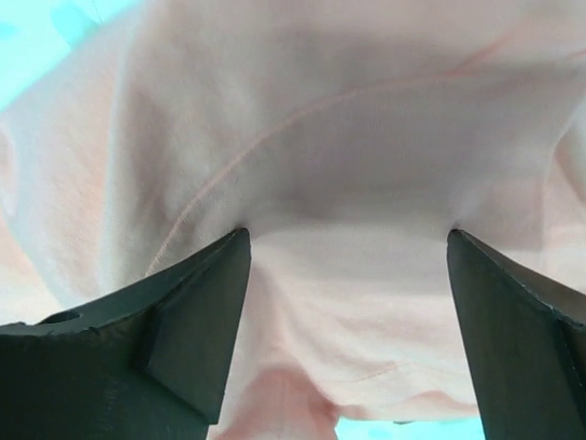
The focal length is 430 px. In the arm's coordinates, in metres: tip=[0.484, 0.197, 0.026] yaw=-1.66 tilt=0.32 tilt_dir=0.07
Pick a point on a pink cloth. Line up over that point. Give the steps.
Pink cloth: pixel (350, 90)
Where the gripper would land: (347, 237)
Error right in the image ≈ 0.001 m
Error up in the image ≈ 0.052 m
Image right, in the arm's axes = (cos(yaw), sin(yaw)) = (cos(-1.66), sin(-1.66)) = (-0.089, -0.996)
Image up, in the arm's axes = (-sin(yaw), cos(yaw)) = (0.996, -0.089)
Move = error right * image right + error up * image up = 0.001 * (-0.089, -0.996) + 0.052 * (0.996, -0.089) = (0.052, -0.006) m
Goal = tip + move = (0.484, 0.197) + (0.052, -0.006) = (0.536, 0.191) m
Length of the move = sqrt(0.052^2 + (-0.006)^2) = 0.052 m
Already lined up (within 0.02 m)? 0.052 >= 0.02, so no
